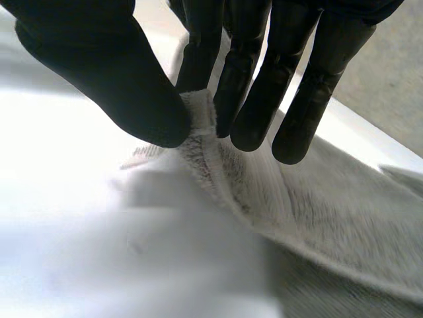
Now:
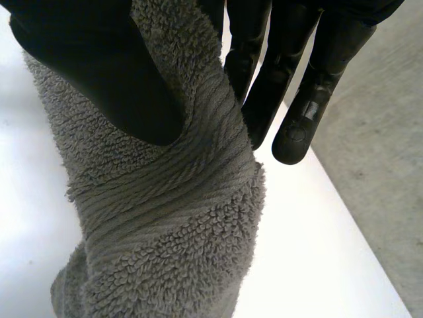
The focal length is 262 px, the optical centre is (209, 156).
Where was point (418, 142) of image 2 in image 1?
out of view
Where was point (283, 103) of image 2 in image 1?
[404, 147]
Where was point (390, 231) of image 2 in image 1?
out of view
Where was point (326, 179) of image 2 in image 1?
out of view
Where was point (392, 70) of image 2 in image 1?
out of view
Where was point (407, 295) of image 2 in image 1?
out of view
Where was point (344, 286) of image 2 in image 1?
out of view
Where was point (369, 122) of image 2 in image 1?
out of view
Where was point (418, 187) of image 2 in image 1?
out of view
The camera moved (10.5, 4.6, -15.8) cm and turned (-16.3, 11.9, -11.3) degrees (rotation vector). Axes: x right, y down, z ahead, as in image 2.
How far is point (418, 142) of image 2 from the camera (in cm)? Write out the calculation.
Match in image 1: out of view, so can't triangulate
Depth by eye ≈ 60.4 cm
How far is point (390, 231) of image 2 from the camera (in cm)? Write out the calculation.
Match in image 1: out of view, so can't triangulate
Depth by eye ≈ 65.2 cm
